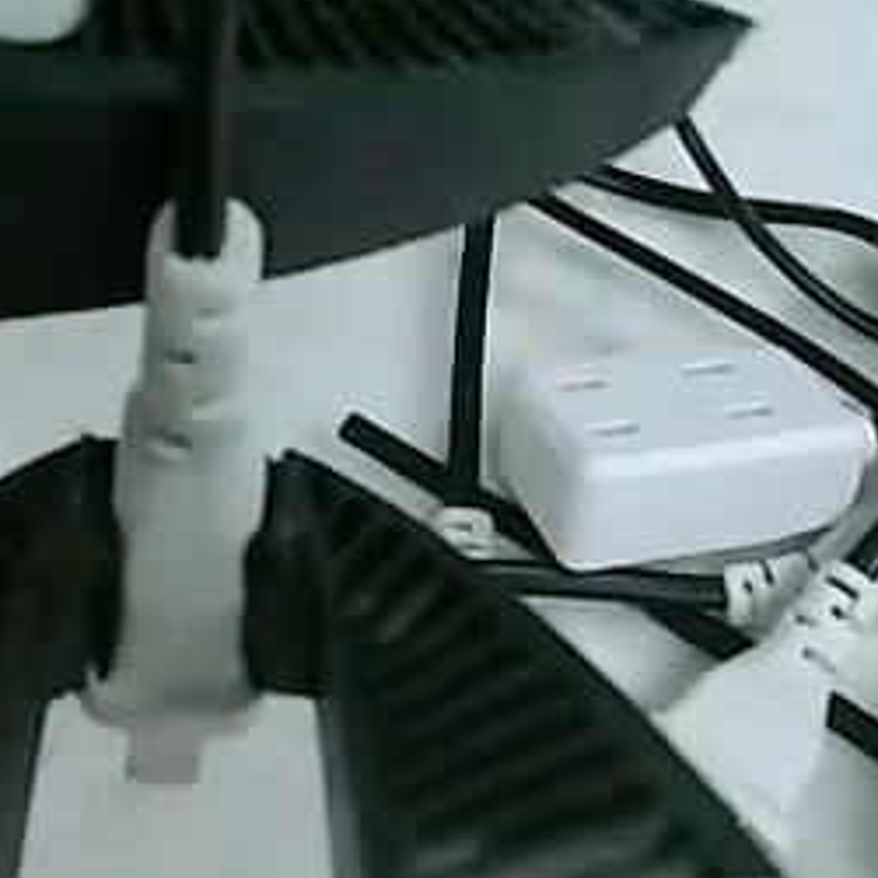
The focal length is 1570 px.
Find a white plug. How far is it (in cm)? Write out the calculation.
Pixel: (176, 547)
Opposite edges: (112, 486), (262, 495)
Apparent span = √((262 − 112)² + (495 − 486)²) = 150 px
True span ≈ 1.1 cm
Depth = focal length × true span / apparent span = 1570 × 1.1 / 150 = 11.5 cm
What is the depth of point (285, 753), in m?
0.227
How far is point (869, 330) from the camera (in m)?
0.273
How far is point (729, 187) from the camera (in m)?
0.289
